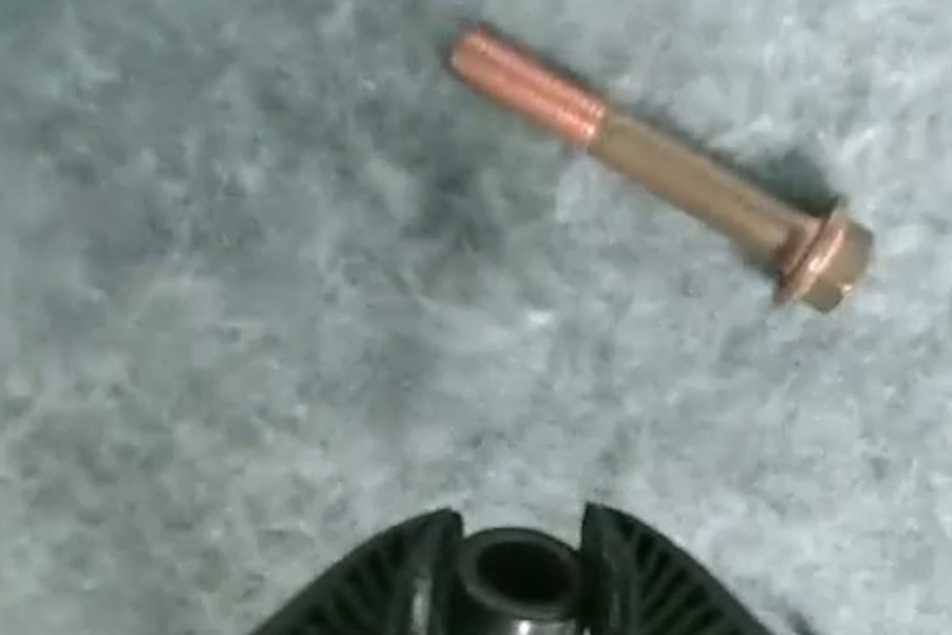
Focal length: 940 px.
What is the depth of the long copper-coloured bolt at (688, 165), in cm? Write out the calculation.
Physical span ~ 7.5 cm
Endpoints: (476, 24), (859, 280)
Apparent span = sqrt((859 - 476)**2 + (280 - 24)**2) = 461 px
Distance = focal length * physical span / apparent span = 940 * 7.5 / 461 = 15.3 cm
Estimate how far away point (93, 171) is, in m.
0.165
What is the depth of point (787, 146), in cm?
15.6
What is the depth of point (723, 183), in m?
0.153
